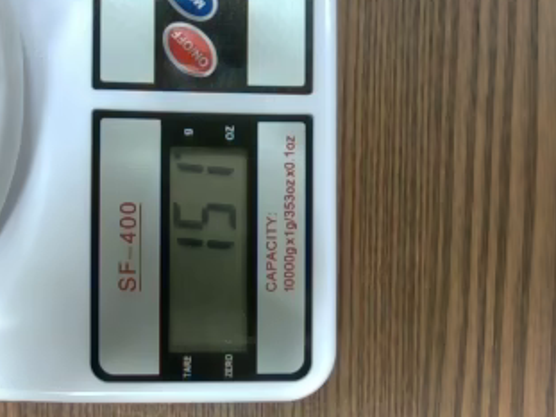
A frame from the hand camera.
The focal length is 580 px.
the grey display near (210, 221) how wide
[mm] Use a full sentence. The grey display near (210, 221) measures 20 mm across.
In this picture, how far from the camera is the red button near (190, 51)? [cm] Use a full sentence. In this image, the depth of the red button near (190, 51) is roughly 14.7 cm.
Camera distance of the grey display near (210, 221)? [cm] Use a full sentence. From the lens, the grey display near (210, 221) is about 14.8 cm away.
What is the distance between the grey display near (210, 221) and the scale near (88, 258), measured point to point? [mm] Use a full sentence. Measured in 3D, the distance from the grey display near (210, 221) to the scale near (88, 258) is 32 mm.
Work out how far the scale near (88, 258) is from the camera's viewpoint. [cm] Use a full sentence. In camera coordinates, the scale near (88, 258) has a depth of 14.5 cm.
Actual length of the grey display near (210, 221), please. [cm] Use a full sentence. Along its longest axis, the grey display near (210, 221) measures 5.1 cm.
